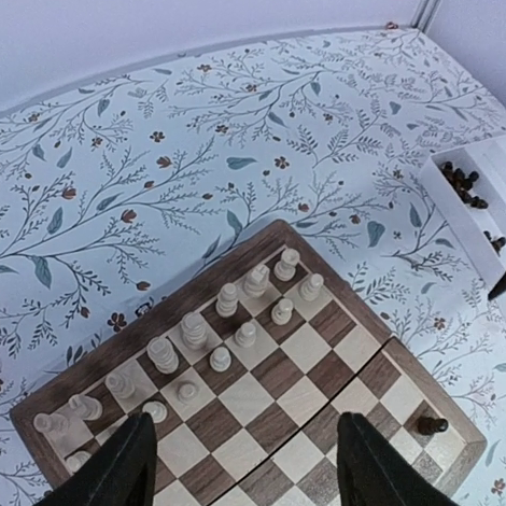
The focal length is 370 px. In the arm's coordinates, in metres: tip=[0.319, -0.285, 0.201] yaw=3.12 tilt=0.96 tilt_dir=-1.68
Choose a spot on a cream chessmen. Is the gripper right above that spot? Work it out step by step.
Cream chessmen: pixel (244, 366)
Where the gripper would land: (217, 431)
Gap right in the picture ≈ 0.020 m
Gap up in the picture ≈ 0.049 m
Picture right, in the arm's axes = (cos(yaw), sin(yaw)) = (cos(3.12), sin(3.12)) = (-1.000, 0.022)
Picture up, in the arm's axes = (-sin(yaw), cos(yaw)) = (-0.022, -1.000)
Move = gap right · picture right + gap up · picture up = 0.020 · (-1.000, 0.022) + 0.049 · (-0.022, -1.000) = (-0.021, -0.049) m
Goal = tip + move = (0.319, -0.285) + (-0.021, -0.049) = (0.298, -0.334) m
Length of the move = √((-0.021)² + (-0.049)²) = 0.053 m
Lined up (within 0.02 m)? 0.053 ≥ 0.02, so no
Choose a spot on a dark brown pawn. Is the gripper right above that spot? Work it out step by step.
Dark brown pawn: pixel (426, 425)
Where the gripper would land: (217, 431)
Gap right in the picture ≈ 0.167 m
Gap up in the picture ≈ -0.007 m
Picture right, in the arm's axes = (cos(yaw), sin(yaw)) = (cos(3.12), sin(3.12)) = (-1.000, 0.022)
Picture up, in the arm's axes = (-sin(yaw), cos(yaw)) = (-0.022, -1.000)
Move = gap right · picture right + gap up · picture up = 0.167 · (-1.000, 0.022) + (-0.007) · (-0.022, -1.000) = (-0.167, 0.011) m
Goal = tip + move = (0.319, -0.285) + (-0.167, 0.011) = (0.152, -0.274) m
Length of the move = √((-0.167)² + 0.011²) = 0.167 m
Lined up (within 0.02 m)? 0.167 ≥ 0.02, so no
